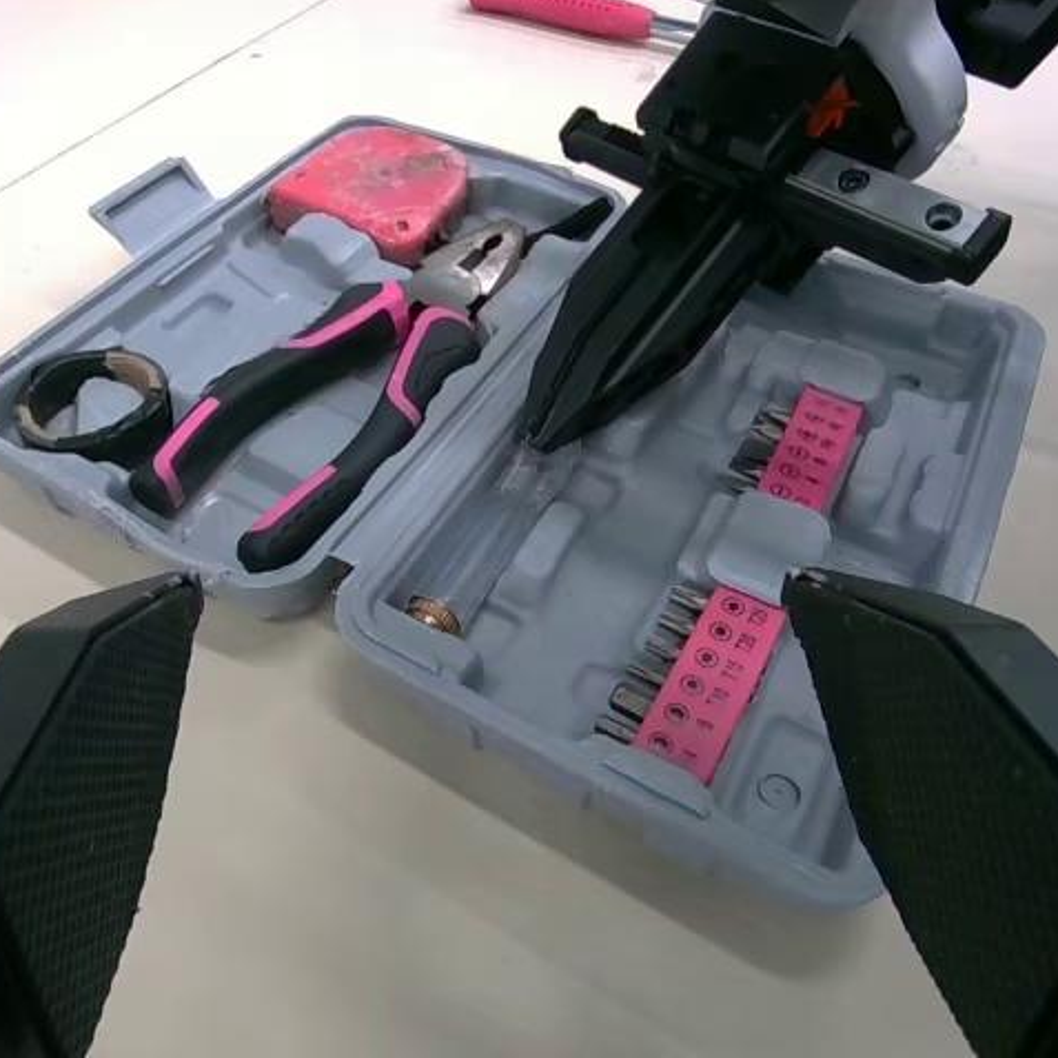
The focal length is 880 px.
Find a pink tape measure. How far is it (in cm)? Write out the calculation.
Pixel: (375, 180)
Endpoints: (298, 166), (463, 211)
Size in pixels = √((463 - 298)² + (211 - 166)²) = 171 px
True size ≈ 6.2 cm
Distance = focal length × true size / size in pixels = 880 × 6.2 / 171 = 31.9 cm
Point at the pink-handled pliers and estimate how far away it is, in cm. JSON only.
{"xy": [258, 400], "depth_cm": 24.4}
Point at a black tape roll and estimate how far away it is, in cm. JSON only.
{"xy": [94, 398], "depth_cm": 25.2}
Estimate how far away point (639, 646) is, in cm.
19.8
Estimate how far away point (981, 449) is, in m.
0.222
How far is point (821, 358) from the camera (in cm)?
24.6
